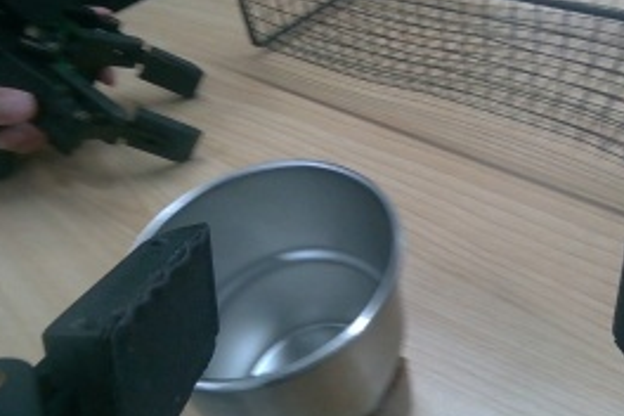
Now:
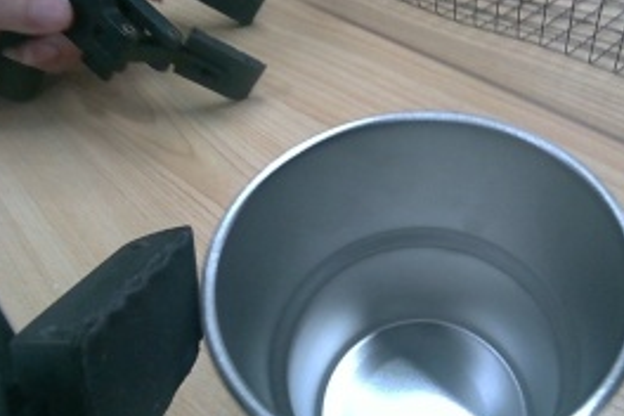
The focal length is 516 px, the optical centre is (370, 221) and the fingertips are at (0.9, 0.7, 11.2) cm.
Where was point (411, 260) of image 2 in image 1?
[308, 274]
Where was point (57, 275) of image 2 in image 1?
[32, 319]
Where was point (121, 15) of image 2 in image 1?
[75, 103]
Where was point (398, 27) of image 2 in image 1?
[318, 88]
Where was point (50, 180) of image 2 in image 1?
[24, 243]
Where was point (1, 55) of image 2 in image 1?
out of view
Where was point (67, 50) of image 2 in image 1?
[33, 134]
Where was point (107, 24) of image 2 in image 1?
[63, 112]
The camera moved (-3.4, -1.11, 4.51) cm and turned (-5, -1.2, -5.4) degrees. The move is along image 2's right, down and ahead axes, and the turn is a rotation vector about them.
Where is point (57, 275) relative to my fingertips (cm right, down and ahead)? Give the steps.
Same point in image 1: (32, 319)
Lens distortion: small
Without the rotation = (32, 319) rotated by (5, 1.2, 5.4) degrees = (45, 241)
Disparity in y = 241 - 275 = -34 px
Pixels from centre = 241 - 221 = 20 px
Depth = (focal length * move down - pixels from centre * move ahead) / disparity = (516 * (-1.11) - 20 * 4.51) / (-34) = (-572.76 - 90.2) / (-34) = -662.96 / (-34) = 19.5 cm
Right of the camera = (x - centre x) * depth / focal length = (57 - 370) * 19.5 / 516 = -11.8 cm
Down from the camera = (y - centre y) * depth / focal length = (275 - 221) * 19.5 / 516 = 2.0 cm
From the fingertips = (right, down, depth) - fingertips = (-11.8, 2.0, 19.5) - (0.9, 0.7, 11.2) = (-12.7, 1.3, 8.3) cm
Between the fingers? no
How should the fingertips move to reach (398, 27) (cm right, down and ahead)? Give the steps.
Same point in image 1: (318, 88)
Lens distortion: small
Without the rotation = (318, 88) rotated by (5, 1.2, 5.4) degrees = (343, 35)
Disparity in x = 343 - 398 = -55 px
Pixels from centre = 343 - 370 = -27 px
Depth = (focal length * move right - pixels from centre * move ahead) / disparity = (516 * (-3.4) - (-27) * 4.51) / (-55) = (-1754.4 - (-121.77)) / (-55) = -1632.63 / (-55) = 29.7 cm
Right of the camera = (x - centre x) * depth / focal length = (398 - 370) * 29.7 / 516 = 1.6 cm
Down from the camera = (y - centre y) * depth / focal length = (27 - 221) * 29.7 / 516 = -11.2 cm
From the fingertips = (right, down, depth) - fingertips = (1.6, -11.2, 29.7) - (0.9, 0.7, 11.2) = (0.7, -11.9, 18.5) cm
Between the fingers? no
